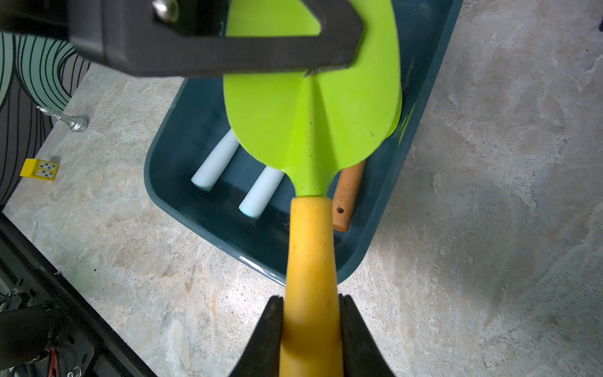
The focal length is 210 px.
Check whether the distance from the camera to the point at (x=302, y=73) is below 20 cm.

yep

Give me the depth of the point at (x=444, y=346). In centimeters, please.

approx. 18.6 cm

Compare the depth of the point at (x=443, y=154) and the point at (x=328, y=58); which is closer to the camera?

the point at (x=328, y=58)

The point at (x=138, y=253) — depth (centimeters)?

approx. 29.3 cm

